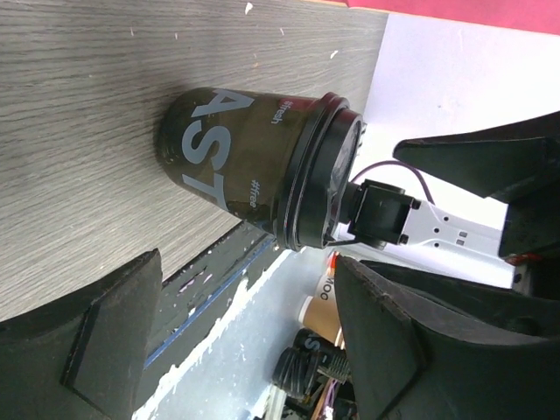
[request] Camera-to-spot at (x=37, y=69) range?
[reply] 5.7 inches
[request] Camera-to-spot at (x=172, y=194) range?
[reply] 10.2 inches
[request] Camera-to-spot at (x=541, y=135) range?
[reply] 7.5 inches
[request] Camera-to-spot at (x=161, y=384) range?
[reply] 12.9 inches
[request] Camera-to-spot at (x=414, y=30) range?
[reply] 28.2 inches
